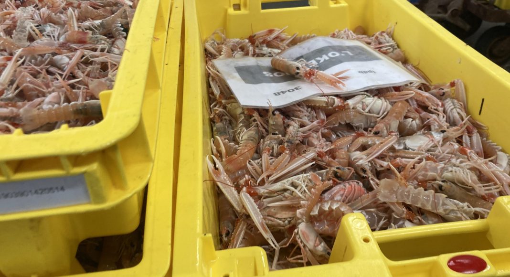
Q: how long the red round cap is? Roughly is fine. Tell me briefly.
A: around 0.04 metres
